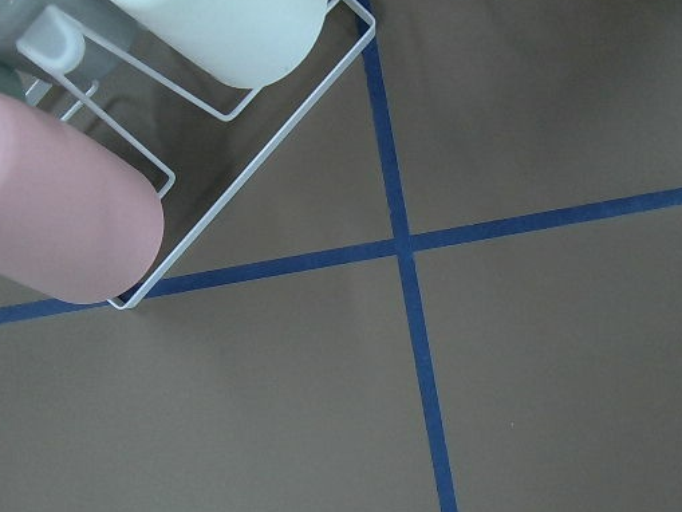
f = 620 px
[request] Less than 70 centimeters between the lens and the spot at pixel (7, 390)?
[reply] Yes.
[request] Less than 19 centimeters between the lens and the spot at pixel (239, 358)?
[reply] No.
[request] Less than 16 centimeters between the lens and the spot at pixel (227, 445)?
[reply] No.
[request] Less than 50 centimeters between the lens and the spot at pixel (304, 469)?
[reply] Yes.
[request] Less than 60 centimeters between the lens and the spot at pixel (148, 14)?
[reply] Yes.
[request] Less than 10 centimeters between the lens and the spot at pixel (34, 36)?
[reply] No.
